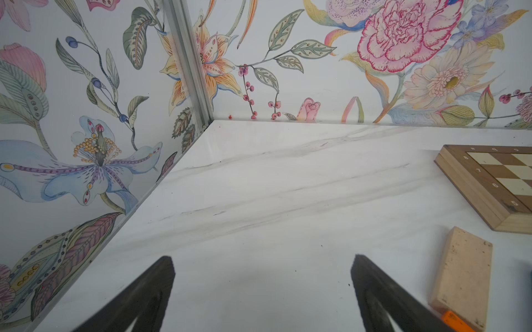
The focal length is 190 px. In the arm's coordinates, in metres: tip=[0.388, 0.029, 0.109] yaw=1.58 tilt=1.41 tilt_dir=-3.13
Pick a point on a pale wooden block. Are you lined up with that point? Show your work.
Pale wooden block: at (460, 292)
Where the gripper would land if it went straight down: (272, 331)
Gap right in the image ≈ 0.162 m
Gap up in the image ≈ 0.019 m
Image right, in the arm's axes = (cos(yaw), sin(yaw)) = (cos(1.58), sin(1.58)) = (-0.009, 1.000)
Image up, in the arm's axes = (-sin(yaw), cos(yaw)) = (-1.000, -0.009)
Move = gap right × image right + gap up × image up = 0.162 × (-0.009, 1.000) + 0.019 × (-1.000, -0.009) = (-0.020, 0.162) m
Target = tip + move = (0.388, 0.029) + (-0.020, 0.162) = (0.368, 0.191) m
Distance to move = √((-0.020)² + 0.162²) = 0.163 m
Lined up (within 0.02 m)? 0.163 ≥ 0.02, so no
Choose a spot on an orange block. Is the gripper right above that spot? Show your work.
Orange block: at (451, 319)
Where the gripper would land if it went straight down: (272, 331)
Gap right in the image ≈ 0.142 m
Gap up in the image ≈ 0.002 m
Image right, in the arm's axes = (cos(yaw), sin(yaw)) = (cos(1.58), sin(1.58)) = (-0.009, 1.000)
Image up, in the arm's axes = (-sin(yaw), cos(yaw)) = (-1.000, -0.009)
Move = gap right × image right + gap up × image up = 0.142 × (-0.009, 1.000) + 0.002 × (-1.000, -0.009) = (-0.003, 0.142) m
Target = tip + move = (0.388, 0.029) + (-0.003, 0.142) = (0.385, 0.171) m
Distance to move = √((-0.003)² + 0.142²) = 0.142 m
Lined up (within 0.02 m)? 0.142 ≥ 0.02, so no
